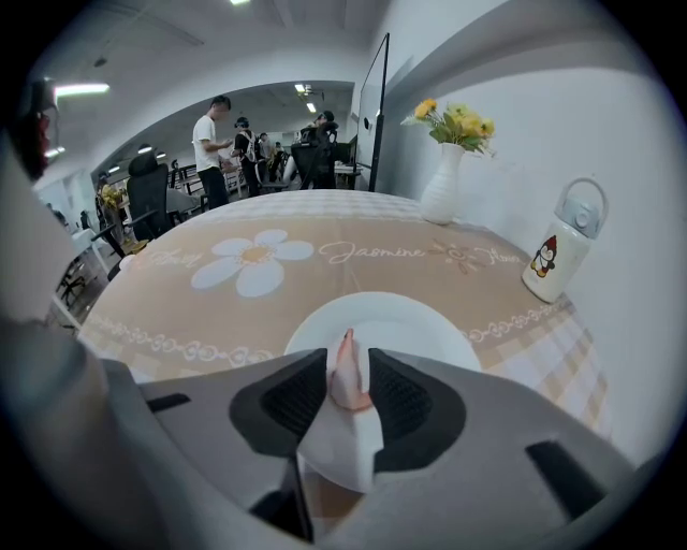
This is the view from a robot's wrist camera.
For this image, determine the depth of the white vase at <442, 184>. In millimeters, please.
The white vase at <442, 184> sits about 342 millimetres away.
What's the depth to the white plate at <413, 319>, in millimeters?
About 148 millimetres from the camera.
What's the distance between the white vase at <442, 184> and the white plate at <413, 319>, in millimeters?
Somewhere around 375 millimetres.
Straight-line distance, the spot at <399, 136> to the spot at <413, 285>, in millimeters?
Best guess: 1636 millimetres.
What's the depth to the spot at <408, 284>, in millimeters?
I'd say 199 millimetres.
Given 570 millimetres, is the spot at <399, 136> nearer the camera than that? Answer yes or no.
No.
Next: the spot at <242, 360> or the spot at <456, 272>, which is closer to the camera?
The nearer one is the spot at <242, 360>.
Would you say the spot at <393, 176> is behind the spot at <413, 285>, depth-wise, from the camera's view? Answer yes or no.
Yes.
